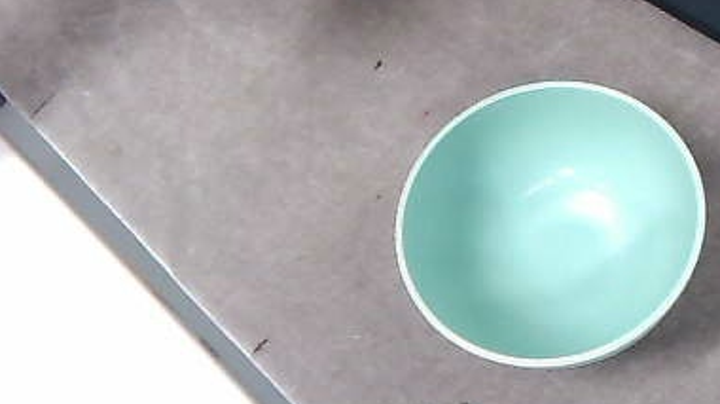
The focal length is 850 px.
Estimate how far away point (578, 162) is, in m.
0.38
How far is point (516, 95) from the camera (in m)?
0.35
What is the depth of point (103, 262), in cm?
45.7
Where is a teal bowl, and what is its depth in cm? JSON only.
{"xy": [550, 213], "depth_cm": 38.4}
